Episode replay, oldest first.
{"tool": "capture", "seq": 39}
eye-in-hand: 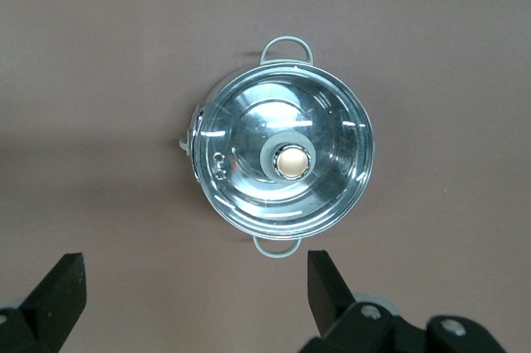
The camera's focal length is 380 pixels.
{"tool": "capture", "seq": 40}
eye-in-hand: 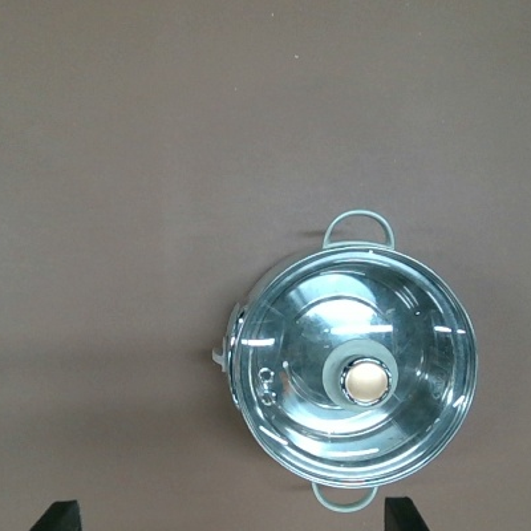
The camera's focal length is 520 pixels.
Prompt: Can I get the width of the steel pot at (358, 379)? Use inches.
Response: roughly 9.4 inches

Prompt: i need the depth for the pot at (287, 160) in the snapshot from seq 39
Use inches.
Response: 17.7 inches.

